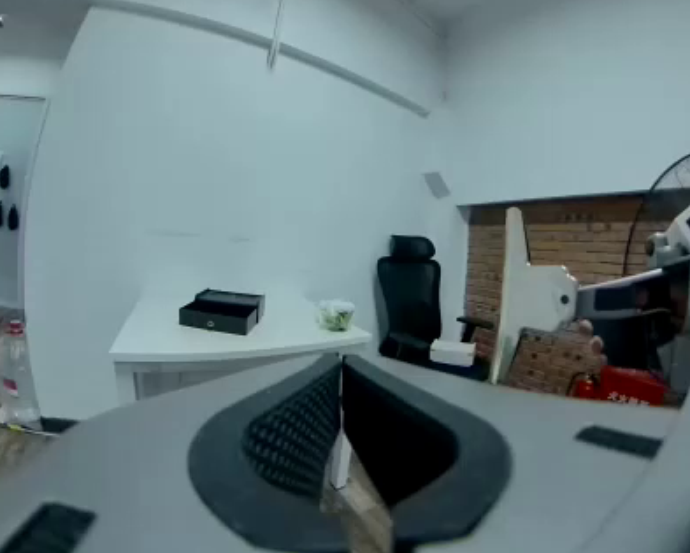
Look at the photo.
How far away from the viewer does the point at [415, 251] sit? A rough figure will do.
Approximately 1.7 meters
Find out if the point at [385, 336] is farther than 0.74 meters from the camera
Yes
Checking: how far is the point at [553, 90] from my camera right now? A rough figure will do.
Approximately 1.2 meters
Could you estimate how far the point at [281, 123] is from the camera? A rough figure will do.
Approximately 1.2 meters
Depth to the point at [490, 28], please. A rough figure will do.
Approximately 1.4 meters
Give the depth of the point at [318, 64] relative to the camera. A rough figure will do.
Approximately 1.3 meters
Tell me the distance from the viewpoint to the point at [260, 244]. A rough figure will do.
Approximately 1.3 meters
